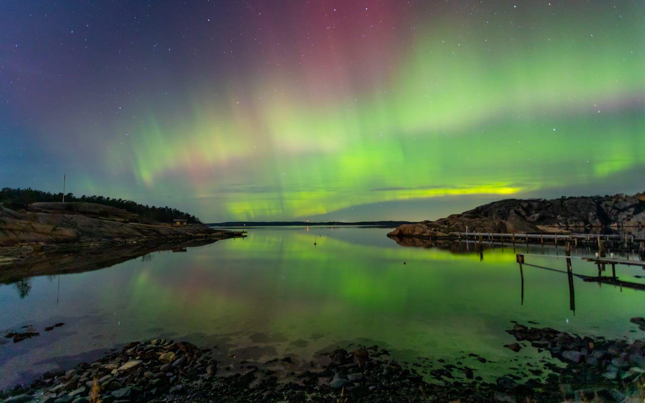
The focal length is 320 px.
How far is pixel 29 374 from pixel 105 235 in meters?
68.7

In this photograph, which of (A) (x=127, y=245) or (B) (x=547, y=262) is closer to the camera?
(B) (x=547, y=262)

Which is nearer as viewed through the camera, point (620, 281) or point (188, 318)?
point (188, 318)

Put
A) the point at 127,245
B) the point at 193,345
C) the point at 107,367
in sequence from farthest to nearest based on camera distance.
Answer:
1. the point at 127,245
2. the point at 193,345
3. the point at 107,367

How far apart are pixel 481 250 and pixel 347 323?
4111cm

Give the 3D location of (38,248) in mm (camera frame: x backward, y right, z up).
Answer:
(-50906, -44757, -7470)

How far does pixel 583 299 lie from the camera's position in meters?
22.0

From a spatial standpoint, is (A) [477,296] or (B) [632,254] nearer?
(A) [477,296]

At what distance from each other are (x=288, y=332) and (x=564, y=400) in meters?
11.0

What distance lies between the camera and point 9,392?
9742mm

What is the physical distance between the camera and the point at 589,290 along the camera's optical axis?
24.6m

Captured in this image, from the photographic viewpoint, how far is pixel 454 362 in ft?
39.6

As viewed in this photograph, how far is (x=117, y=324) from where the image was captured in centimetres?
1717

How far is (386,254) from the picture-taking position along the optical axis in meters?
57.3

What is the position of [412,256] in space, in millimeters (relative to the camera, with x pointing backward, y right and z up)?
(-53688, 15019, -9085)

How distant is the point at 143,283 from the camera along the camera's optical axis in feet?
97.5

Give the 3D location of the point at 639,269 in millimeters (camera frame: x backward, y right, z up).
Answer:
(-34812, 34172, -7326)

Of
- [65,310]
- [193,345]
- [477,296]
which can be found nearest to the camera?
[193,345]

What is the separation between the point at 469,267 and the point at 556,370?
2966cm

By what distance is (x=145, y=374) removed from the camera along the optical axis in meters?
10.6

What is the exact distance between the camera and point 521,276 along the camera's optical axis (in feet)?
85.1

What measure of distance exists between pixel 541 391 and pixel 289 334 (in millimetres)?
10091

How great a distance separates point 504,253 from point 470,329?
45.2 m
